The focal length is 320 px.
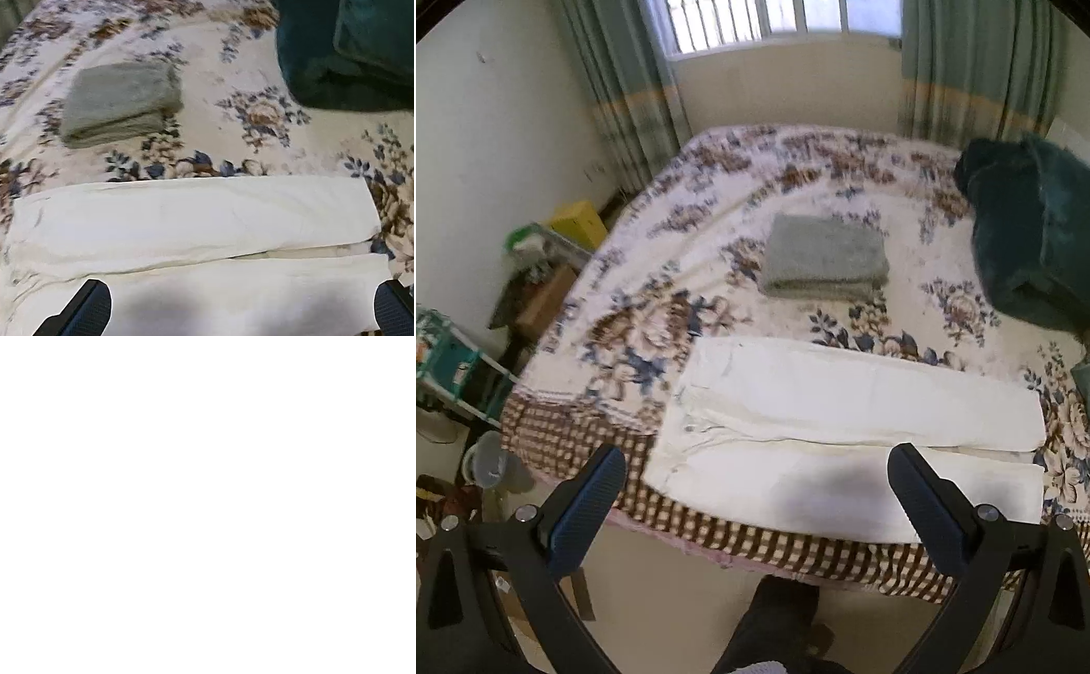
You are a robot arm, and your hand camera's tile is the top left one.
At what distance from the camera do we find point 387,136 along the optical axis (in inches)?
28.24

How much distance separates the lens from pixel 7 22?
1626mm

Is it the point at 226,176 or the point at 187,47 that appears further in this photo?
the point at 187,47

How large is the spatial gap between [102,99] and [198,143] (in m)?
0.270

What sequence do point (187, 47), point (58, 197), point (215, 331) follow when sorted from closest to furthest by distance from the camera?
point (215, 331) < point (58, 197) < point (187, 47)

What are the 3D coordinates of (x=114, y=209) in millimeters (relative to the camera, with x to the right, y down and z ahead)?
(-195, 83, 638)

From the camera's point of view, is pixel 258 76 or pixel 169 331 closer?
pixel 169 331

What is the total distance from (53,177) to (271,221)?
538 mm

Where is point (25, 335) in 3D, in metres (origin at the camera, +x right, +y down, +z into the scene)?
(-0.373, 0.317, 0.481)

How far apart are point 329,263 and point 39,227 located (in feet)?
2.070

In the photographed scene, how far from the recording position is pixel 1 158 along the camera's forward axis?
2.560 ft

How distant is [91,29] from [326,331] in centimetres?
125.8

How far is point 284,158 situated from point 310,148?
70 millimetres

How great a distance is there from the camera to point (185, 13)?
3.575 feet

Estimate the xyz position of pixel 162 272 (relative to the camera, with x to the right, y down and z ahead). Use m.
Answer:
(-0.083, 0.189, 0.546)

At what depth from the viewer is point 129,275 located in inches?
21.65

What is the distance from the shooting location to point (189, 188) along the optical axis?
2.138ft

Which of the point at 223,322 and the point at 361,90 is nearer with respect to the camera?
the point at 223,322

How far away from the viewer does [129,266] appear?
0.558m

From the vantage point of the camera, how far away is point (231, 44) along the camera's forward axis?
0.956 metres

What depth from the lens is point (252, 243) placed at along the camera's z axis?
56.7 cm

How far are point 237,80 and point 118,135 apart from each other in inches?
14.40

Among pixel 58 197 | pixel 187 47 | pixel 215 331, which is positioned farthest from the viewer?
pixel 187 47
